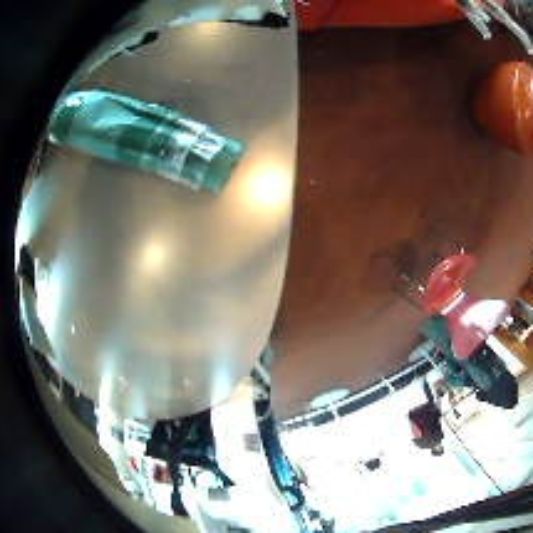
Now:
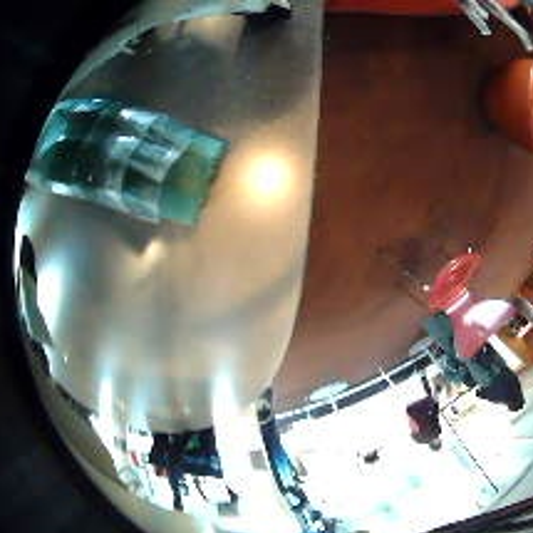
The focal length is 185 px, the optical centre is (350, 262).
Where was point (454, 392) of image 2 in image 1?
[456, 398]
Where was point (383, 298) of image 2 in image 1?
[380, 302]
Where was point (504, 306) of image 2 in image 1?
[501, 305]
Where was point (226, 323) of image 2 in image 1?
[230, 275]
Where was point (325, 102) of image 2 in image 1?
[320, 113]
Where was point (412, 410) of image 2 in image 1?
[414, 415]
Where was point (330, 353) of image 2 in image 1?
[330, 358]
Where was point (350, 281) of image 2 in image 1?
[348, 284]
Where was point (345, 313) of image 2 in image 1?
[344, 317]
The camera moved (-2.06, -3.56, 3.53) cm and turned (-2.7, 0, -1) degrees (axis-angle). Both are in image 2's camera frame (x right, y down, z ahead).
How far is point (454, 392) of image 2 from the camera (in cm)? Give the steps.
Same point in image 1: (456, 398)
Lens distortion: too large to triangulate
Depth by eye ≈ 276.6 cm
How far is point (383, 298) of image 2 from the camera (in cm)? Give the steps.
Same point in image 1: (380, 302)
Lens distortion: small
Without the rotation = (380, 302) rotated by (2.7, 0, 1) degrees = (379, 293)
Shift in y = 293 − 298 = -5 px, too small to triangulate
Depth by eye ≈ 153.1 cm
